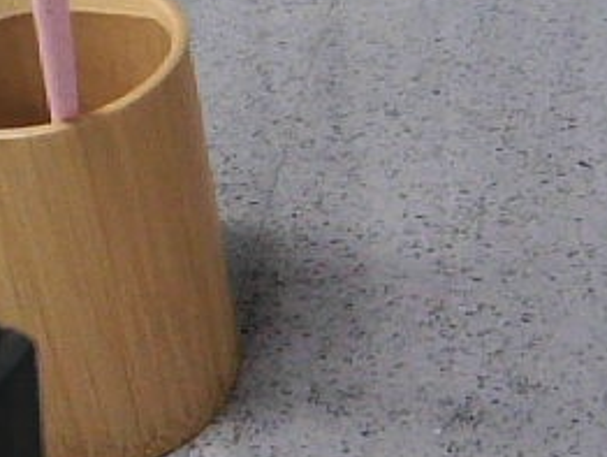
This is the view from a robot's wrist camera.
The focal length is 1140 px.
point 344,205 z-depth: 45 centimetres
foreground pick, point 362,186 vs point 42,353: Point 42,353
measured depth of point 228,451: 37 centimetres
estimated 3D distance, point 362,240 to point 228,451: 10 centimetres
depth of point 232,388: 39 centimetres
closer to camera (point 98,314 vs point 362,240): Point 98,314
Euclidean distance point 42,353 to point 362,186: 16 centimetres
